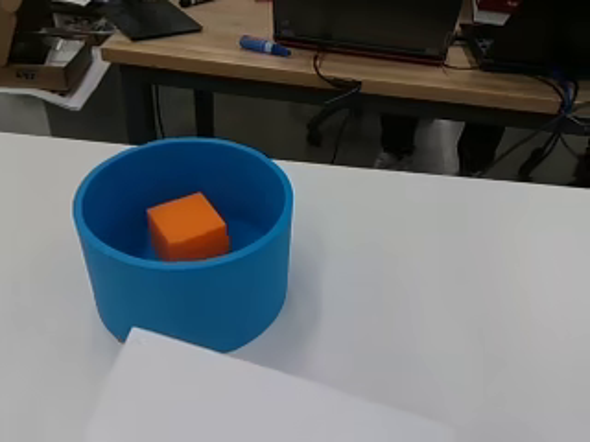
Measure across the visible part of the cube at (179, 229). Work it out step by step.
Physical size ≈ 6.2 cm
Endpoints: (152, 235), (224, 220)
Size in pixels = √((224 − 152)² + (235 − 220)²) = 74 px
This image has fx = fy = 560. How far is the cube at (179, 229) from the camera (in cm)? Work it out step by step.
Depth = focal length × physical size / size in pixels = 560 × 6.2 / 74 = 46.9 cm
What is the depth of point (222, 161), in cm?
50.4
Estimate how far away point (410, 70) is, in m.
1.17
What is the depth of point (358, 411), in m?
0.26
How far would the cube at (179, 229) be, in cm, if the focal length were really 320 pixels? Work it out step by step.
Depth = focal length × physical size / size in pixels = 320 × 6.2 / 74 = 26.8 cm
